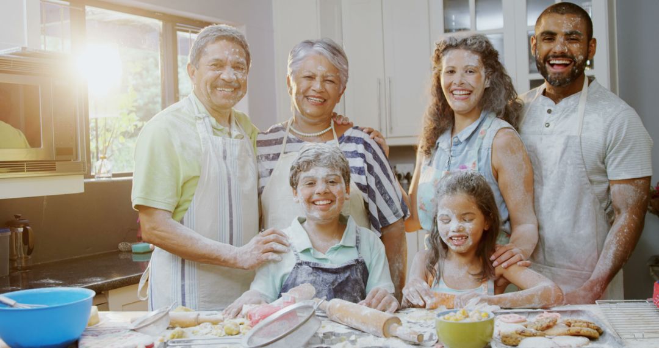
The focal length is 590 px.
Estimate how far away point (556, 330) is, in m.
1.207
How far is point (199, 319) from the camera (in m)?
1.334
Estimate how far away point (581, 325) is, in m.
1.213
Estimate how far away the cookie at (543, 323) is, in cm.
123.5
